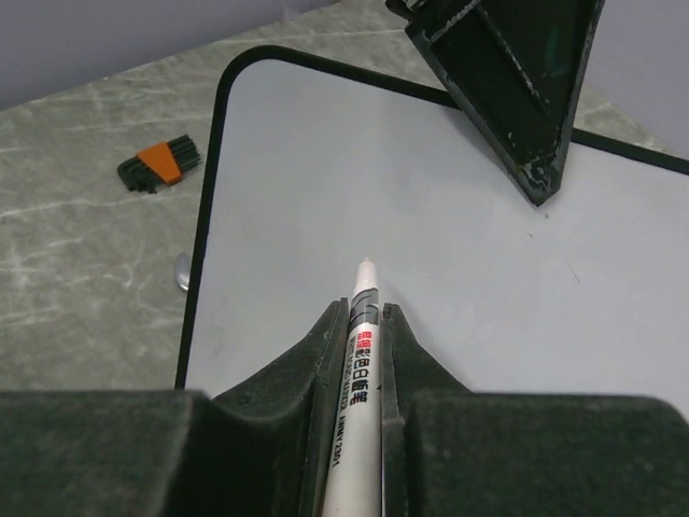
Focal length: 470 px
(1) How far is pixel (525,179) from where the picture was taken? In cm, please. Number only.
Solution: 18
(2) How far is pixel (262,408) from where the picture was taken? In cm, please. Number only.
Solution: 7
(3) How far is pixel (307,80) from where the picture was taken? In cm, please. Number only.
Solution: 19
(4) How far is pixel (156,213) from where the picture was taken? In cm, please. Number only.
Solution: 45
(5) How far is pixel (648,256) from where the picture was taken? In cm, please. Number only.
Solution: 18
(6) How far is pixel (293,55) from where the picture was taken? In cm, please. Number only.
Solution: 19
